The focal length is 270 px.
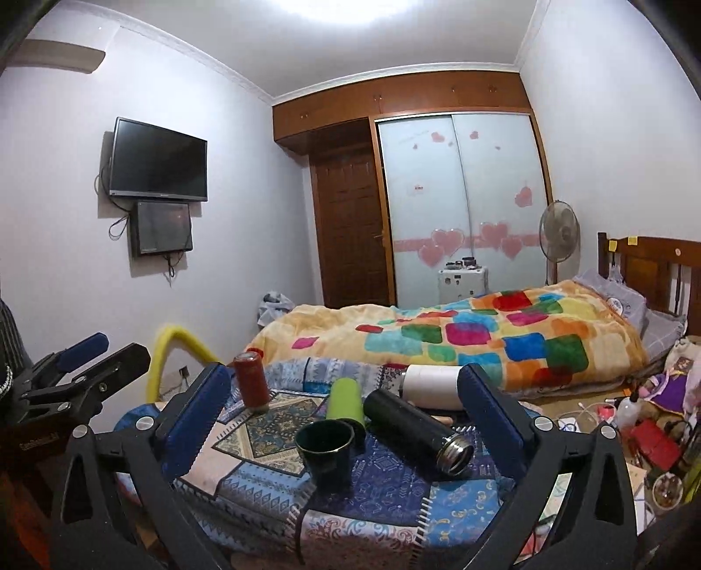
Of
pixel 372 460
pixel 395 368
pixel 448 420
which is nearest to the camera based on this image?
pixel 372 460

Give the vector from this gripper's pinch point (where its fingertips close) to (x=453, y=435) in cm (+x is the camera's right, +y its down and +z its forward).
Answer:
(14.1, 15.0, 16.3)

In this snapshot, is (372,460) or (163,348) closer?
(372,460)

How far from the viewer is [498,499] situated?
0.716ft

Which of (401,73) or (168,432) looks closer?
(168,432)

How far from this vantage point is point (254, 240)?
7.031 feet

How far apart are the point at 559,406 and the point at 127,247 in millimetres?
1888

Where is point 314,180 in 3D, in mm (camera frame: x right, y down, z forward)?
(-346, -1314, 3035)

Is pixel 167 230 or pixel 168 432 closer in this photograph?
pixel 168 432

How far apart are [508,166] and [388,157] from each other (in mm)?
1068

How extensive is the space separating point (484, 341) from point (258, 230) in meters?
1.952

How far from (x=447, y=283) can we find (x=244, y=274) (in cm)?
151.5

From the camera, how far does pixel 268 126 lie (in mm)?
2311

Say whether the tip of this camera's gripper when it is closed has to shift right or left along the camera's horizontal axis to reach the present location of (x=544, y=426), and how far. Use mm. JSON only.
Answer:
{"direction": "right", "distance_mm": 64}

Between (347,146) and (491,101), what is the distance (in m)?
1.704

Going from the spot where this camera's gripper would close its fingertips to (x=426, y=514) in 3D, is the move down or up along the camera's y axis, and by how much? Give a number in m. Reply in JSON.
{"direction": "down", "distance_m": 0.225}

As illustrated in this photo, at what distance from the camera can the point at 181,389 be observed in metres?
1.315

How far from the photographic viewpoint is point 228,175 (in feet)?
5.940

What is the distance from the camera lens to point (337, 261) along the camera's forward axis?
3.117 meters

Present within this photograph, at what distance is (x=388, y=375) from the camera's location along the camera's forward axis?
0.722m

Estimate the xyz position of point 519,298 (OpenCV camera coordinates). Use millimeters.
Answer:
(784, 35, 1021)

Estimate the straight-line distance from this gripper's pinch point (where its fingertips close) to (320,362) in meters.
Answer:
0.675

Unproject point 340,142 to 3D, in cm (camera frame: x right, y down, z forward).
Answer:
(-3.5, -163.3, 267.9)

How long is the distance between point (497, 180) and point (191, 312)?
2.488 meters

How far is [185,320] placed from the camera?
141.3cm

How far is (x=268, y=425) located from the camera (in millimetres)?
460

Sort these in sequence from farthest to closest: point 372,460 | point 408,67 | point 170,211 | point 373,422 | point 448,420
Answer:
point 408,67, point 170,211, point 373,422, point 448,420, point 372,460
